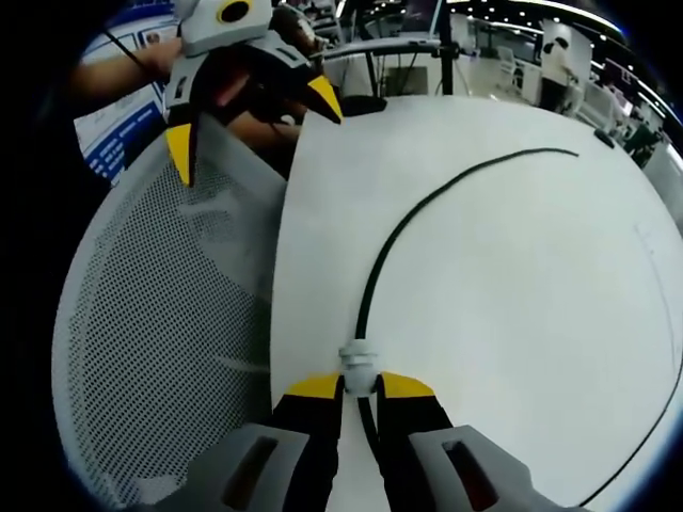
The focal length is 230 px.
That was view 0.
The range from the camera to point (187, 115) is eleven centimetres.
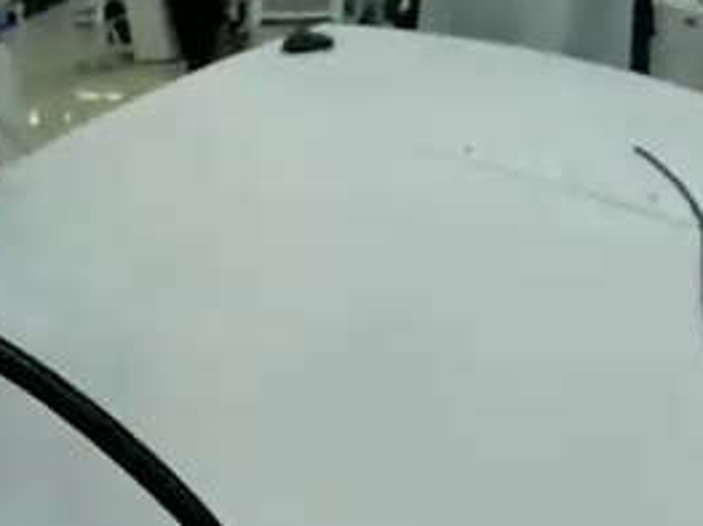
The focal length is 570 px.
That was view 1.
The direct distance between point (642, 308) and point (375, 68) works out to sixty-three centimetres.
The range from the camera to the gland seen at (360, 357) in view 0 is eleven centimetres.
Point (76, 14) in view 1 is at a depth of four hundred twenty-one centimetres.
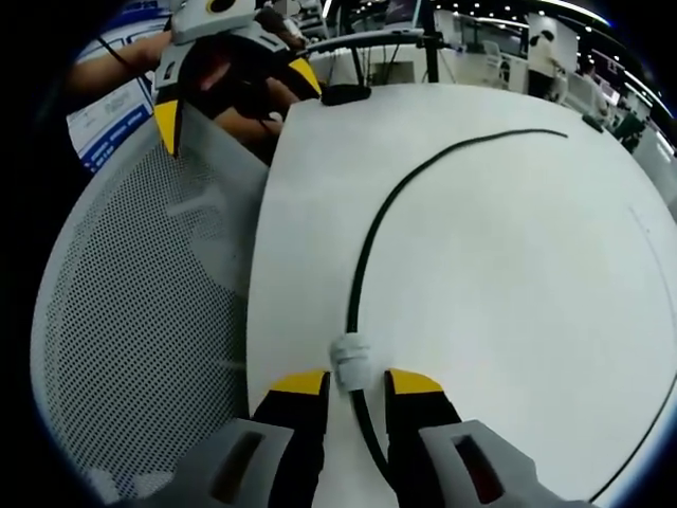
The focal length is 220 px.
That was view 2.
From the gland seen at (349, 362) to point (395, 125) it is thirty centimetres.
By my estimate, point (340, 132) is twenty-eight centimetres from the camera.
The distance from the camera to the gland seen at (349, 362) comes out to eleven centimetres.
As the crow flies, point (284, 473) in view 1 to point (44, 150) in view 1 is fifty-nine centimetres.
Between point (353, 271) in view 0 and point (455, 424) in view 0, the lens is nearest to point (455, 424) in view 0.
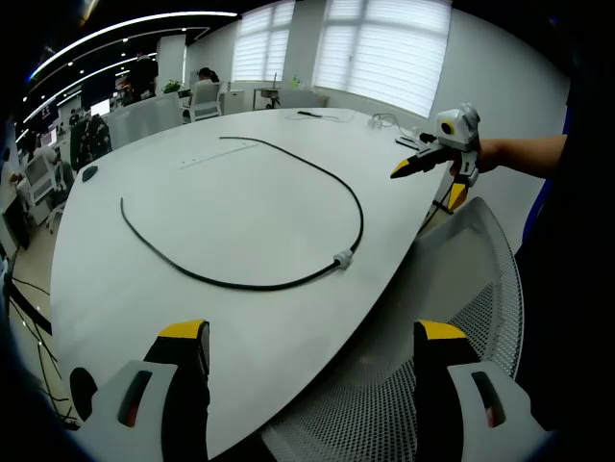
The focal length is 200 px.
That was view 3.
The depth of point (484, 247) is twenty-one centimetres.
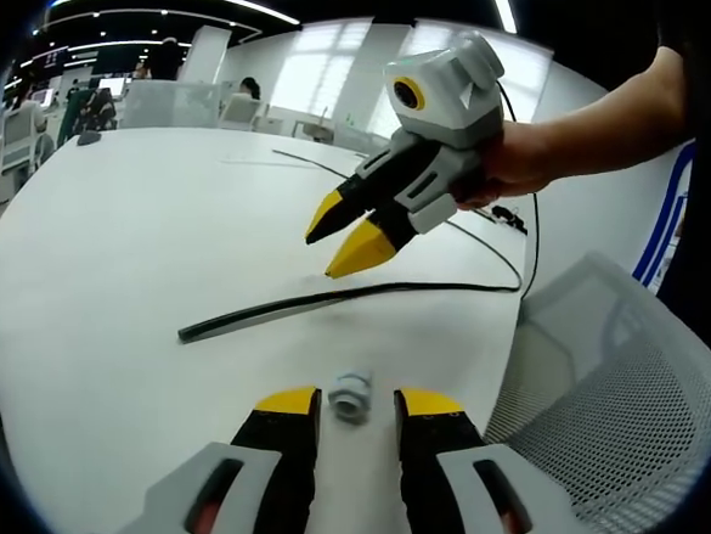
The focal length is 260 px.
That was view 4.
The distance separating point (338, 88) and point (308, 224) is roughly three hundred seventy-nine centimetres.
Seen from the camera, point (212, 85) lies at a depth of eighty-two centimetres.
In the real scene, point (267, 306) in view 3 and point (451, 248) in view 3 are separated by thirty centimetres, point to point.
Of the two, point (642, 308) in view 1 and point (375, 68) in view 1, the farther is point (375, 68) in view 1.
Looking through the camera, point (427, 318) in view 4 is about twenty-four centimetres away.
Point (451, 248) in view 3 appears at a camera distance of twenty-eight centimetres.
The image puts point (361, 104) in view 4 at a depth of two hundred ninety-four centimetres.
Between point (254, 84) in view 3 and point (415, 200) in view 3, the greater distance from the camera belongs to point (254, 84) in view 3.
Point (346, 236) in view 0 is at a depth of twenty-one centimetres.
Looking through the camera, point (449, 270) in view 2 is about fifteen centimetres away.
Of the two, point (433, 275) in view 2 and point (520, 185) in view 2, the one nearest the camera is point (433, 275) in view 2.
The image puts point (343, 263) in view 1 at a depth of forty-two centimetres.
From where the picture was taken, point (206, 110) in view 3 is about two hundred twenty-eight centimetres away.
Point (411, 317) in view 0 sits sixteen centimetres from the camera.
